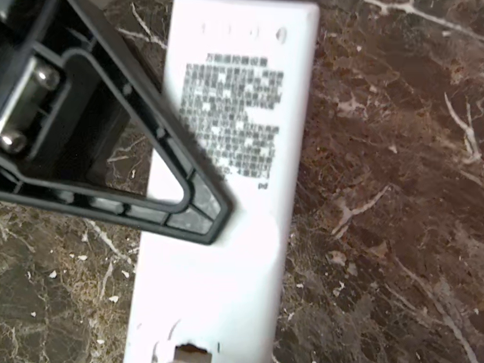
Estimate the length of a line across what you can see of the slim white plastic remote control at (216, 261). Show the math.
True size ≈ 4.6 cm
Endpoints: (139, 251), (282, 270)
Size in the image = √((282 − 139)² + (270 − 251)²) = 144 px
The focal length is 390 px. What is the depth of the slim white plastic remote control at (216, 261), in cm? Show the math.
Distance from the camera = focal length × true size / size in the image = 390 × 4.6 / 144 = 12.5 cm
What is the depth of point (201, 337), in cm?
12.3
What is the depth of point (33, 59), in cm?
11.3
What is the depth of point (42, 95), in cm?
12.1
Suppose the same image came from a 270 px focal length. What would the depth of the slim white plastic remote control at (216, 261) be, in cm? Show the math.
Distance from the camera = focal length × true size / size in the image = 270 × 4.6 / 144 = 8.6 cm
